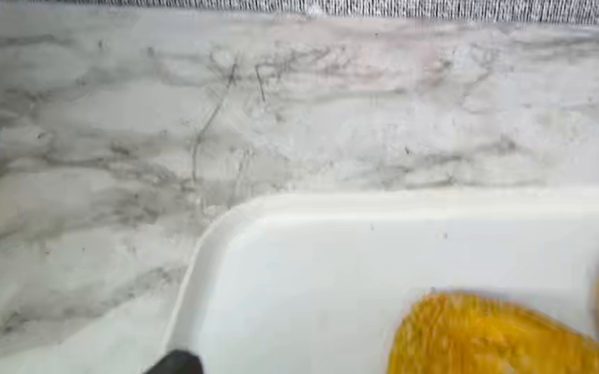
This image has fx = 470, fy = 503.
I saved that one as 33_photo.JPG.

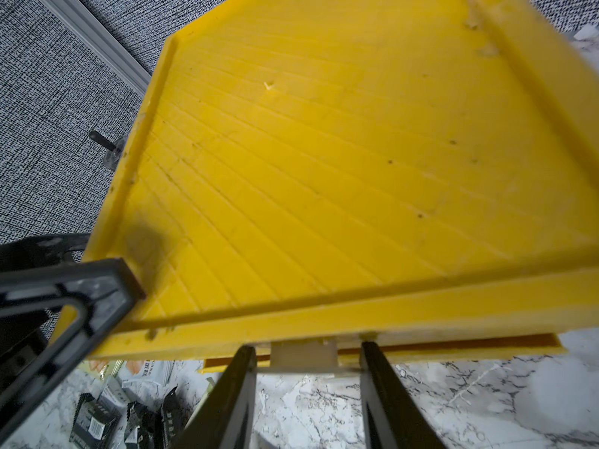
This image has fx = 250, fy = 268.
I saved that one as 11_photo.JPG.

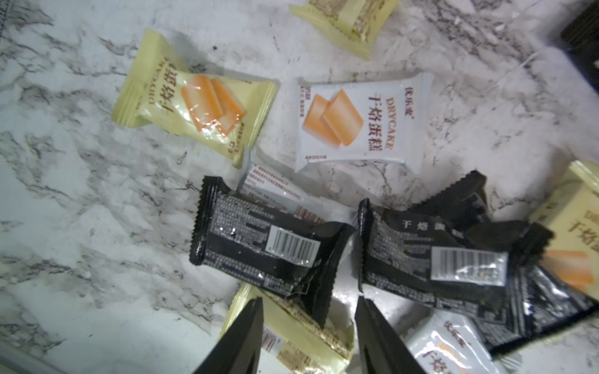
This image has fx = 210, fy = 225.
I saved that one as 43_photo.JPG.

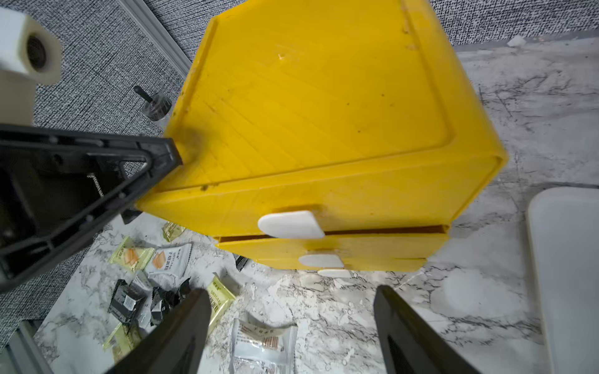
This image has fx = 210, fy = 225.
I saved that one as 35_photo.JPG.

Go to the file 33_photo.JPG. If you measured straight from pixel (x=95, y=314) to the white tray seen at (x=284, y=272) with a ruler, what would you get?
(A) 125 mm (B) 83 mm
(B) 83 mm
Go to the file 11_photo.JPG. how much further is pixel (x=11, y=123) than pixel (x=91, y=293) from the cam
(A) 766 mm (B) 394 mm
(B) 394 mm
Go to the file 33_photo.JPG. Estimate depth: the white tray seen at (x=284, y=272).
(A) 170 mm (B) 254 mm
(B) 254 mm
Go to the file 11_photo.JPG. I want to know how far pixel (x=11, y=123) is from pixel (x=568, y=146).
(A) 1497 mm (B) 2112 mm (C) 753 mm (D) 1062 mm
(C) 753 mm
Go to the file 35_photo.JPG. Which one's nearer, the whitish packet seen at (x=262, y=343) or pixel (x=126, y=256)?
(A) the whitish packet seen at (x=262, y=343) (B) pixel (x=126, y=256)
(A) the whitish packet seen at (x=262, y=343)
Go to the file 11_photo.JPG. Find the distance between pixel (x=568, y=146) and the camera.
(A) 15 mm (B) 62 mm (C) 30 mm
(B) 62 mm
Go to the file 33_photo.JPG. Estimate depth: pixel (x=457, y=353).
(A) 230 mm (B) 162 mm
(B) 162 mm
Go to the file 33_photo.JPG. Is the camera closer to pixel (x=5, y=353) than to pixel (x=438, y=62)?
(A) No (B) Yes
(B) Yes
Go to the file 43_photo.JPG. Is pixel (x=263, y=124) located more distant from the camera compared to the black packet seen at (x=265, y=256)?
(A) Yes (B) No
(A) Yes
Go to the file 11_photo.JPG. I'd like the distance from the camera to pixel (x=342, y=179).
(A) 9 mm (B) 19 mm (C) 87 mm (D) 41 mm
(C) 87 mm
